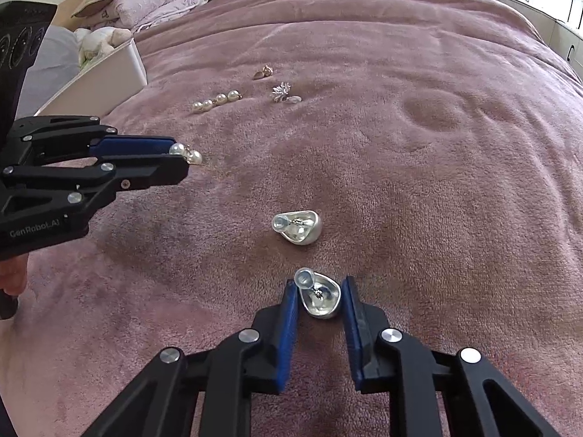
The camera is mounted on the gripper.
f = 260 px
<question>If the photo were rotated 90 degrees clockwise, which would be further right: the matching silver earring at (x=298, y=227) or the silver shell-shaped earring at (x=322, y=297)?</question>
<answer>The matching silver earring.</answer>
<question>A horizontal line sweeps down the photo from the top edge. Which of the silver shell-shaped earring at (x=322, y=297) or the matching silver earring at (x=298, y=227) does it touch first?</question>
<answer>The matching silver earring.</answer>
